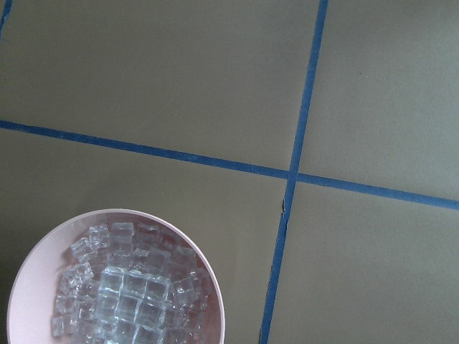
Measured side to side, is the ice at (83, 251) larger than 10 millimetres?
yes
